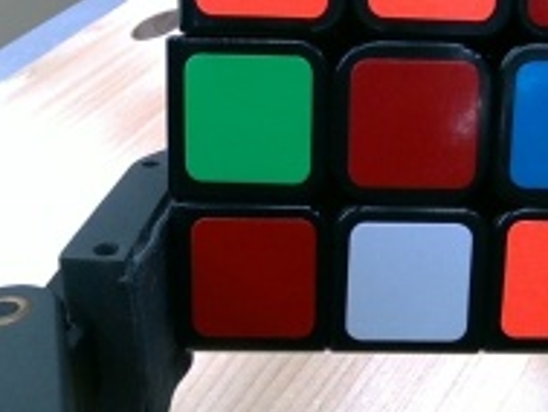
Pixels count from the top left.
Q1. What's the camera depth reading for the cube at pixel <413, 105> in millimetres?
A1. Roughly 77mm

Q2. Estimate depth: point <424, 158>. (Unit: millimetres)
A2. Roughly 79mm

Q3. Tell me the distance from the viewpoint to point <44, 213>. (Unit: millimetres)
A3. Roughly 348mm

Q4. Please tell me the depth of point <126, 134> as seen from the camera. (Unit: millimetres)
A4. Roughly 387mm

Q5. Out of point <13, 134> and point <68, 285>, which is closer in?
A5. Point <68, 285>

